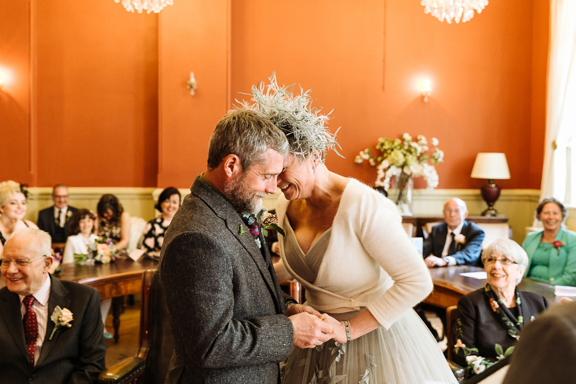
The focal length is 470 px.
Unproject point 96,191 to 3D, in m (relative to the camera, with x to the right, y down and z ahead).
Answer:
(-2.52, -0.01, 6.20)

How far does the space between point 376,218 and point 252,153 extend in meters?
0.52

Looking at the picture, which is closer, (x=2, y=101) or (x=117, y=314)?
(x=117, y=314)

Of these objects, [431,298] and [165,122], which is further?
[165,122]

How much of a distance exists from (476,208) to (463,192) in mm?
308

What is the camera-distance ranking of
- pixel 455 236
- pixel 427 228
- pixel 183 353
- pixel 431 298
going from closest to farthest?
pixel 183 353 → pixel 431 298 → pixel 455 236 → pixel 427 228

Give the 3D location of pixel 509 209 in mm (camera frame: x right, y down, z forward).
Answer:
(3017, 241, 6464)

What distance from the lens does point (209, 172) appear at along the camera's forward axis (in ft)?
4.79

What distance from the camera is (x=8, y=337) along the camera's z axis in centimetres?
221

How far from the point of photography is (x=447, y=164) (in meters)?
6.41

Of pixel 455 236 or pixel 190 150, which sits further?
pixel 190 150

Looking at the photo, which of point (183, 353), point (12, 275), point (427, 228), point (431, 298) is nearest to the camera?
point (183, 353)

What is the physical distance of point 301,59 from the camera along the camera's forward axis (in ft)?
20.1

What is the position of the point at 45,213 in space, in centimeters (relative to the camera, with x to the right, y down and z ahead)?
(-296, 26, 575)

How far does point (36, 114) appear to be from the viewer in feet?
20.1

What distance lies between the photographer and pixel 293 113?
65.8 inches

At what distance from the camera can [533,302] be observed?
105 inches

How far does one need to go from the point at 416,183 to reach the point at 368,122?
3.41 ft

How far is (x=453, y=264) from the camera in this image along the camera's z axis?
4246 mm

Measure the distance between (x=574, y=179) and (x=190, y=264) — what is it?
5.83 meters

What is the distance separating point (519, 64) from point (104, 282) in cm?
592

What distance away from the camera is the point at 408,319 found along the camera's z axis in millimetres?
1882

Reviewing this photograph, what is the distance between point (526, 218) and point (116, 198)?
17.5ft
